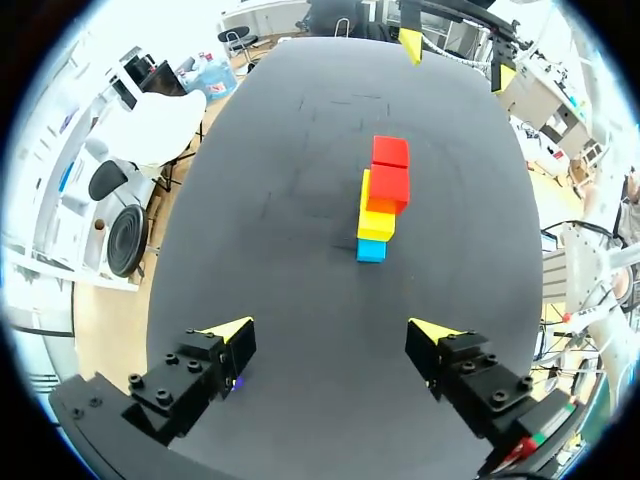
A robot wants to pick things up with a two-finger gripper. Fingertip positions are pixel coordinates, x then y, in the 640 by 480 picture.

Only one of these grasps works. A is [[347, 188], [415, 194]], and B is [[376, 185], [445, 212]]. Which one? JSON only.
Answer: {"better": "A", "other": "finger_hits_object"}

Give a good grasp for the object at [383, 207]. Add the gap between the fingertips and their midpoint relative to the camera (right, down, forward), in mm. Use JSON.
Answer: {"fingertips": [[353, 186], [411, 196]], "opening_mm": 55, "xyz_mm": [49, -49, 185]}

